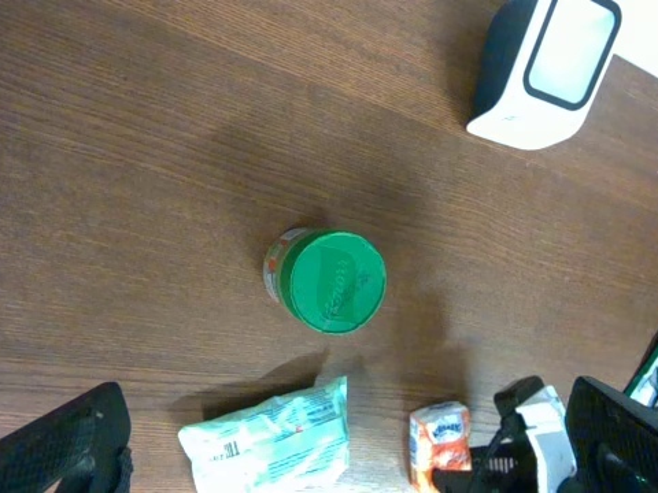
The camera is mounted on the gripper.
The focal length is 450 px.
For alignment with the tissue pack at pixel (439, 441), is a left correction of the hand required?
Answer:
No
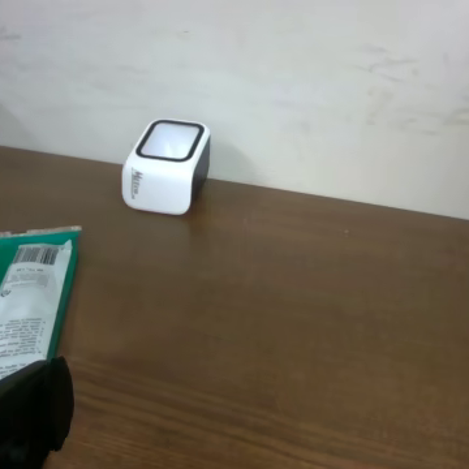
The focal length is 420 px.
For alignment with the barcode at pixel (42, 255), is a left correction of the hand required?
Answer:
Yes
